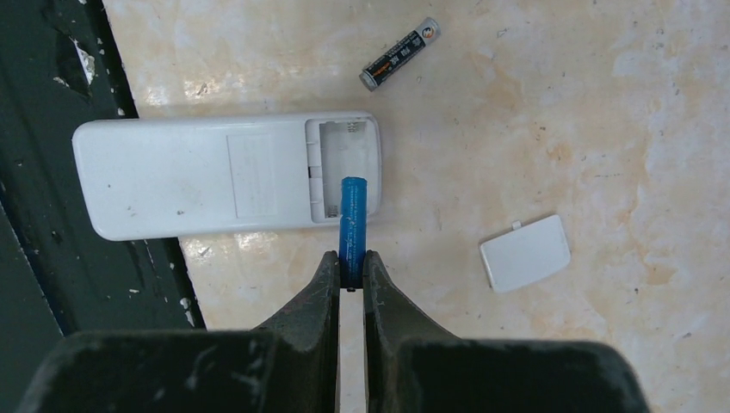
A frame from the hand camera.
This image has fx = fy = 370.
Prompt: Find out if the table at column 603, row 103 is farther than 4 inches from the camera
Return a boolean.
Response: true

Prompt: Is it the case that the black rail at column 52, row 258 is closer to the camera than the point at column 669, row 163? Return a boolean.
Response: true

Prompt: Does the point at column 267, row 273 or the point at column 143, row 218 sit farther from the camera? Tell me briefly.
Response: The point at column 267, row 273, it's more distant.

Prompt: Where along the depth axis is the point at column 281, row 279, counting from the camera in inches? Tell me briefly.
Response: It's about 8.0 inches away.

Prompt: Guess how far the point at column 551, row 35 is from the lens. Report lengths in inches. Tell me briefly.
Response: The depth is 7.3 inches.

